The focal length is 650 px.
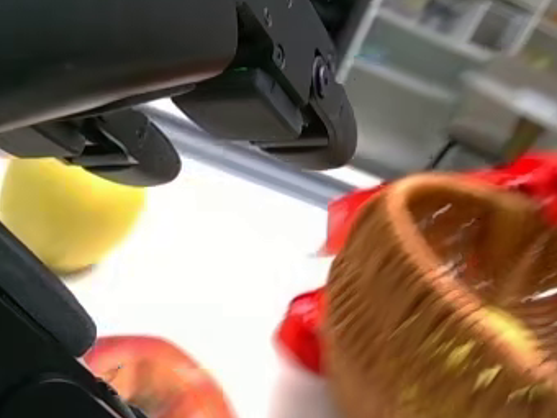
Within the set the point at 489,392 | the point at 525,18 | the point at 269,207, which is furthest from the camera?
the point at 525,18

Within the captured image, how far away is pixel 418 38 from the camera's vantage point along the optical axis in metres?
3.88

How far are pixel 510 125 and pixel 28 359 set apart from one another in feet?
9.90

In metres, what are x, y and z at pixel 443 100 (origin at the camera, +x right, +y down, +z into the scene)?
(0.967, -0.638, 3.955)

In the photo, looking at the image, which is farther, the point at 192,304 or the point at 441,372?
the point at 192,304

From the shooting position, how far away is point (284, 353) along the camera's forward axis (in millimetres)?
289

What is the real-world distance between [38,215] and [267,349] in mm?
115

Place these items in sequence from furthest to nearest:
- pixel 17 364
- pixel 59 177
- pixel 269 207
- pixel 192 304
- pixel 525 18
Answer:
pixel 525 18 > pixel 269 207 > pixel 192 304 > pixel 59 177 > pixel 17 364

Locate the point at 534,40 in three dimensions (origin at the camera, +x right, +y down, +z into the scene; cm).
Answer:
(144.6, -95.5, 382.5)

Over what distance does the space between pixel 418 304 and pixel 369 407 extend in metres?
0.04

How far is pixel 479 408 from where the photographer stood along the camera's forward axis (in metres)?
0.18

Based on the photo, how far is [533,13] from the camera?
3.72m

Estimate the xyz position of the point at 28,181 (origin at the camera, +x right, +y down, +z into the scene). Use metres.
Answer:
(-0.096, -0.011, 0.244)

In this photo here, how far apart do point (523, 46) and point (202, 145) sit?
12.351 feet

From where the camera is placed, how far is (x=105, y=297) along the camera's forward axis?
10.60 inches

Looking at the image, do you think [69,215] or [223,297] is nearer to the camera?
[69,215]

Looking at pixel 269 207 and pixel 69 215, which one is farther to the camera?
pixel 269 207

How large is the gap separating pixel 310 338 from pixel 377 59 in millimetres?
3806

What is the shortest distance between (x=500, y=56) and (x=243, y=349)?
3.72 metres

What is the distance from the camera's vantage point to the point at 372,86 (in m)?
3.94

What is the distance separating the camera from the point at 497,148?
295.0cm

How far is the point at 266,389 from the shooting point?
264 mm

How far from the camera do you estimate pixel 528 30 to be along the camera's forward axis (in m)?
3.75
